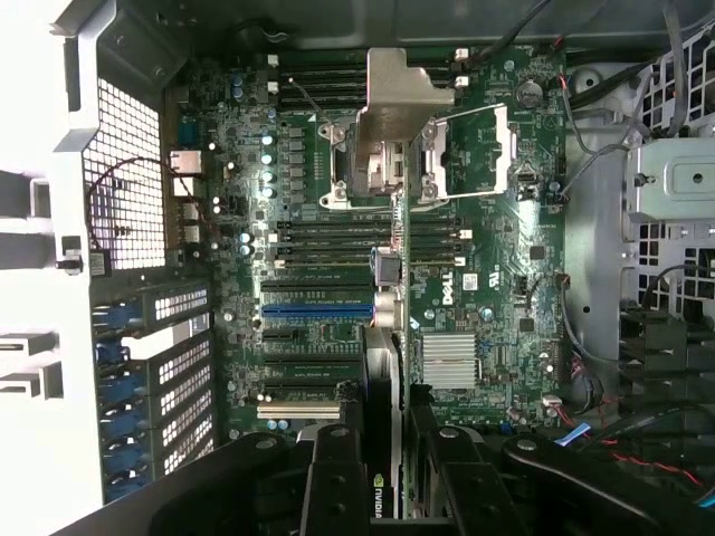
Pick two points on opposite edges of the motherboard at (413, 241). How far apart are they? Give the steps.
True size ≈ 27.9 cm
Edge pixels: (210, 246), (563, 238)
Apparent size = √((563 - 210)² + (246 - 238)²) = 353 px
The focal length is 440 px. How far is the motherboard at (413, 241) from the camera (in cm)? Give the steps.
Distance = focal length × true size / apparent size = 440 × 27.9 / 353 = 34.8 cm
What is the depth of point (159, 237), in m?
0.313
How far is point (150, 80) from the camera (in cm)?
28.8
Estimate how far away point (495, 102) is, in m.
0.342
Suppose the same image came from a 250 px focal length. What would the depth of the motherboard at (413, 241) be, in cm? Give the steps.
Distance = focal length × true size / apparent size = 250 × 27.9 / 353 = 19.8 cm
